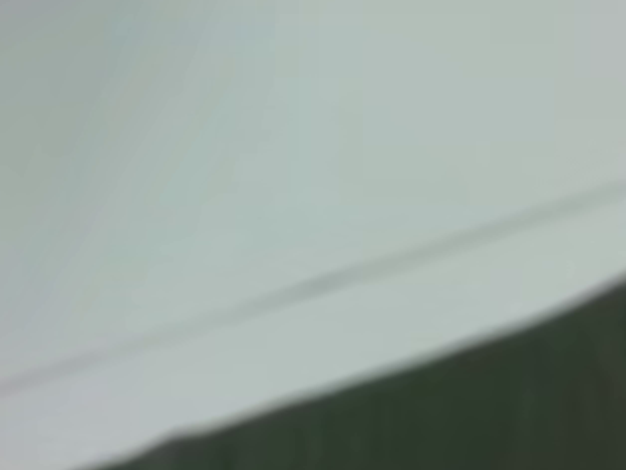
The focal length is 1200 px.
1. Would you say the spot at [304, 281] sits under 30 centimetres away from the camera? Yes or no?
no
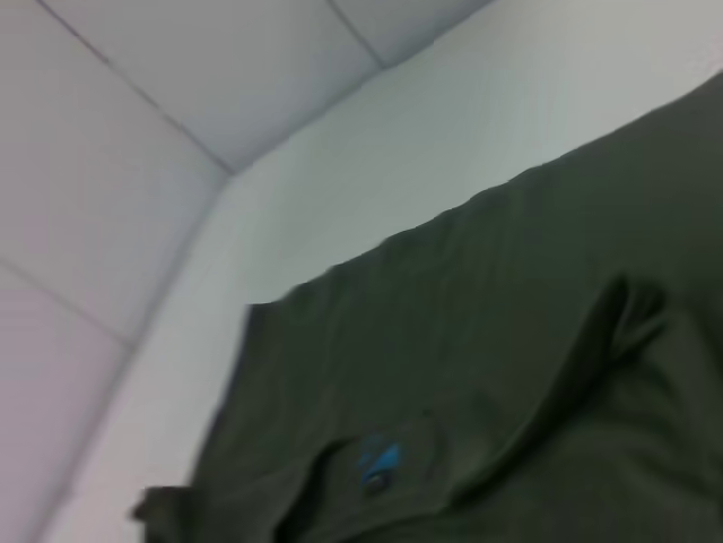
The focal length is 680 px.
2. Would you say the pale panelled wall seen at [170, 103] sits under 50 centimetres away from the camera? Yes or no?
no
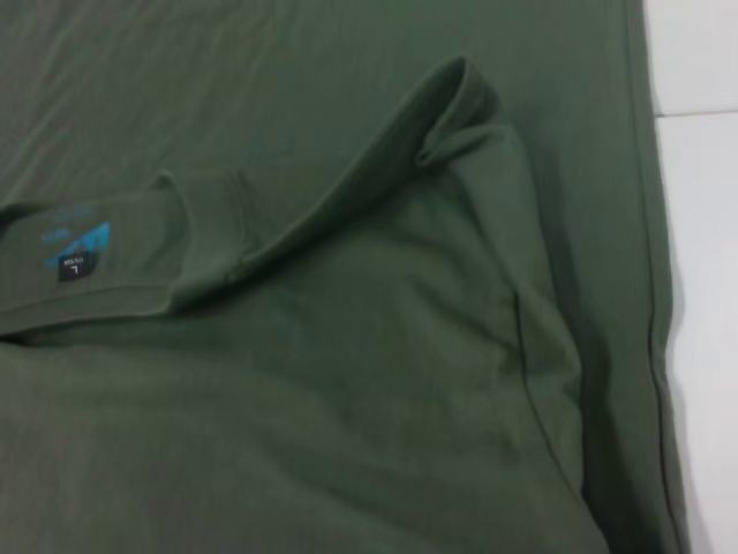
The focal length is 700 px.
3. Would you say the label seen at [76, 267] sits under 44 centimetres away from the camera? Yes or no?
yes
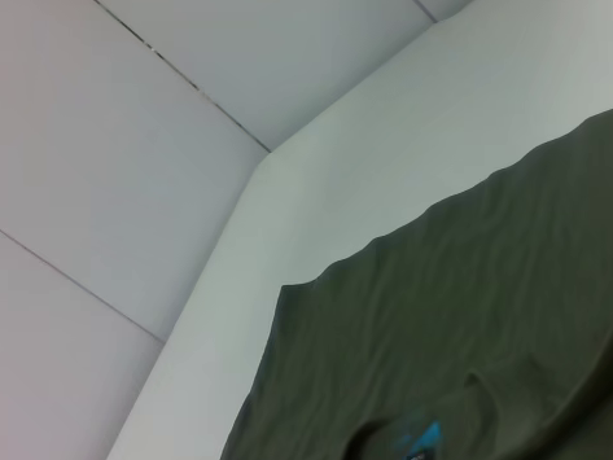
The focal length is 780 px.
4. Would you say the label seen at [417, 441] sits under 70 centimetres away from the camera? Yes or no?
yes
